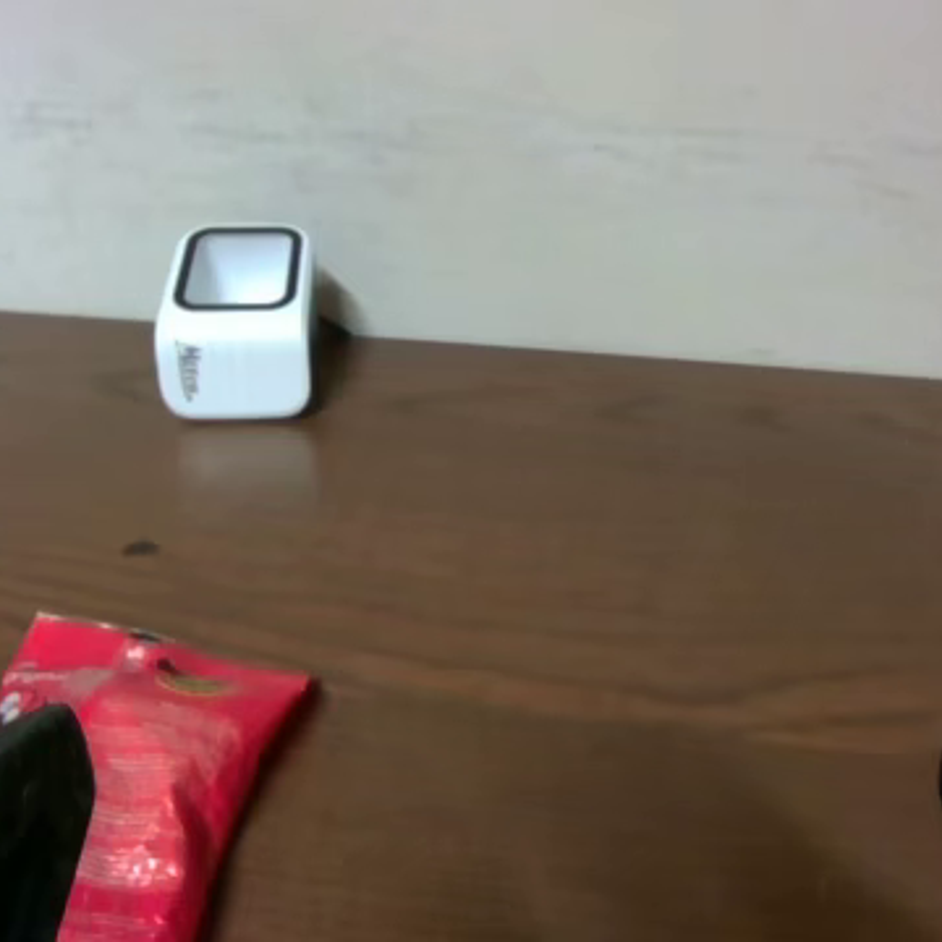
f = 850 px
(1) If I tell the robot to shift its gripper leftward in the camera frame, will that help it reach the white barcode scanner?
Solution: yes
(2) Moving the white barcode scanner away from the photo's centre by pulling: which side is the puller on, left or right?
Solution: left
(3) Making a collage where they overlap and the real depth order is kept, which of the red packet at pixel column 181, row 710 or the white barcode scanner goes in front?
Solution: the red packet
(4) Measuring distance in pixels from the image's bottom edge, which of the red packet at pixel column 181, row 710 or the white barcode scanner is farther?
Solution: the white barcode scanner
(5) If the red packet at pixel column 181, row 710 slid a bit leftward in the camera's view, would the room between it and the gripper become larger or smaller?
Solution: larger
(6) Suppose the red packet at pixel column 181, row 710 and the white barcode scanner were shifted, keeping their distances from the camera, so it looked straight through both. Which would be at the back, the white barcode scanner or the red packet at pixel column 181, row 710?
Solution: the white barcode scanner
